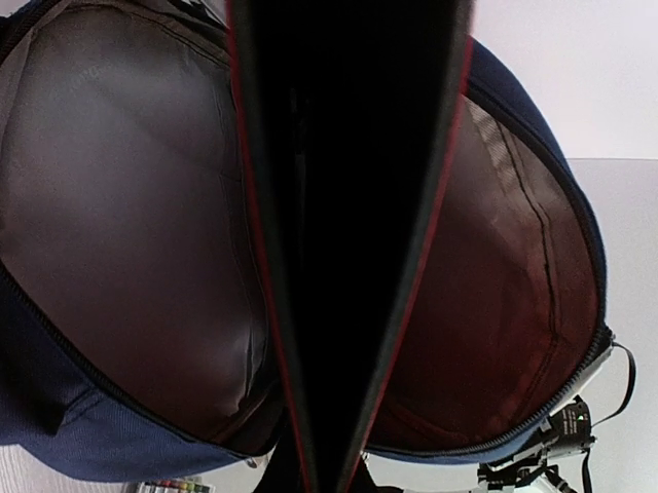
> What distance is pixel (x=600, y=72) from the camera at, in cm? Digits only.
41
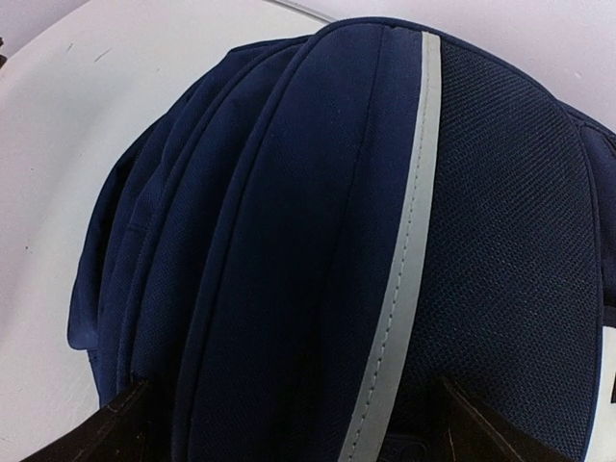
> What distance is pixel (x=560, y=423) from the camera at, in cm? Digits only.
8
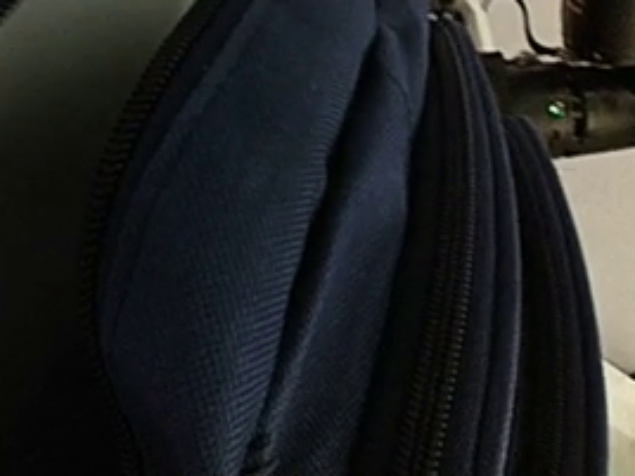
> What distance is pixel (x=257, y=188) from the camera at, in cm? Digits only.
10
